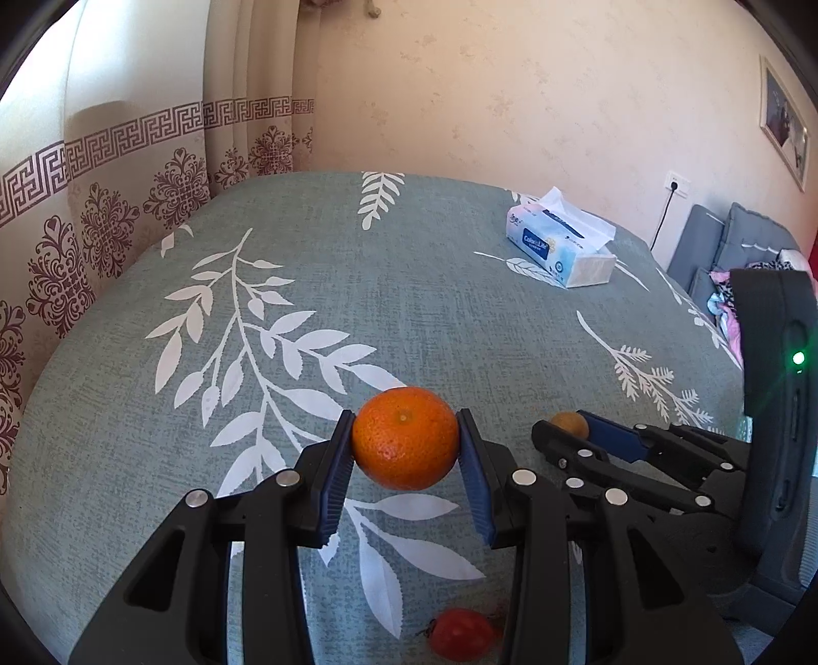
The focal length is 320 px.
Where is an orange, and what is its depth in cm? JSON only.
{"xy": [404, 433], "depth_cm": 9.8}
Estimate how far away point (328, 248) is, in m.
0.31
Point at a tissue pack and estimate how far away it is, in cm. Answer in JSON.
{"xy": [566, 245], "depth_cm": 29.5}
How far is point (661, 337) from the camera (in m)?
0.27
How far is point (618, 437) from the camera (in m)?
0.14
